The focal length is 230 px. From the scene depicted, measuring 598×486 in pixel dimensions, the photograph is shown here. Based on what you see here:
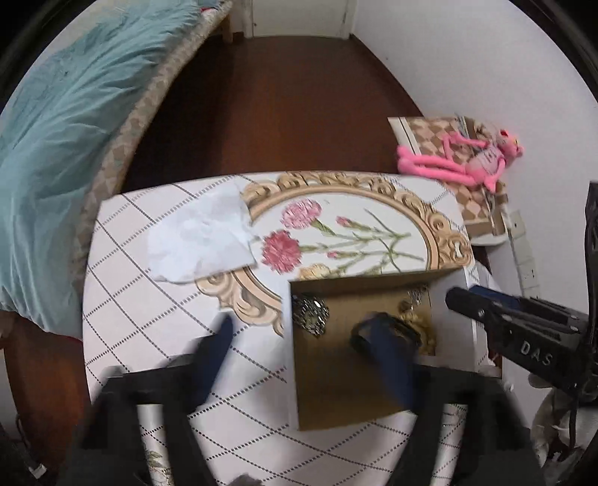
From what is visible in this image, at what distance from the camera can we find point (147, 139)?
0.829 m

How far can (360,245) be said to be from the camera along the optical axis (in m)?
0.263

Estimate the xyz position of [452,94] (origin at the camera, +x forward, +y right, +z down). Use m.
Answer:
(0.662, 0.671, -0.709)

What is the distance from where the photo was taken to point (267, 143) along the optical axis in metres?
0.852

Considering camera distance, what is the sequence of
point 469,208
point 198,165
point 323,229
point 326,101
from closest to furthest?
point 323,229
point 469,208
point 198,165
point 326,101

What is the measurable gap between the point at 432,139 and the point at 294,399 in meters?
0.853

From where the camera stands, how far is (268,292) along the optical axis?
0.782 feet

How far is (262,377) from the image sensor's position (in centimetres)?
21.0

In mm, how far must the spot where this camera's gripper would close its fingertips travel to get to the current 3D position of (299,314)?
99

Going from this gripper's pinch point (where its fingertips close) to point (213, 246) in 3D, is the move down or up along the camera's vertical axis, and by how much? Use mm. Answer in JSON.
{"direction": "up", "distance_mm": 43}

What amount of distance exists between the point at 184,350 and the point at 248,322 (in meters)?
0.081

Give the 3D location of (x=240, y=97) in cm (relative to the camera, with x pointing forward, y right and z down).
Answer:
(95.2, -30.9, -80.5)

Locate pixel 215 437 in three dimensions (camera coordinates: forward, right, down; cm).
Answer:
(18.1, -9.4, 20.3)

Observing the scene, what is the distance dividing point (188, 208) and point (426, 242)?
30.5 centimetres

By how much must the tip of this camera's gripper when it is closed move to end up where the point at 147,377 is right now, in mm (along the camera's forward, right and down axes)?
(-66, -58, 13)

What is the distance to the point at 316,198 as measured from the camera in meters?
0.277

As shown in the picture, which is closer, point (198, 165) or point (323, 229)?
point (323, 229)

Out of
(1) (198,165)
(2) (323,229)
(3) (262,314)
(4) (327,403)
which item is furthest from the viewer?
(1) (198,165)

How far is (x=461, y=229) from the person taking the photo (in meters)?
0.283

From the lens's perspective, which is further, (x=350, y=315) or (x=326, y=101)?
(x=326, y=101)

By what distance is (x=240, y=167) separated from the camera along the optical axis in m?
0.805

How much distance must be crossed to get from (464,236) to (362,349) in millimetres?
233

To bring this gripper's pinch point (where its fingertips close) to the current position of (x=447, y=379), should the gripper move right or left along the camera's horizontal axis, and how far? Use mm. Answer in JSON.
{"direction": "right", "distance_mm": 55}

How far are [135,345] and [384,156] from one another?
1.033 metres

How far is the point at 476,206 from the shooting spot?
0.575 m

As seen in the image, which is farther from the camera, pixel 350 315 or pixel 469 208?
pixel 469 208
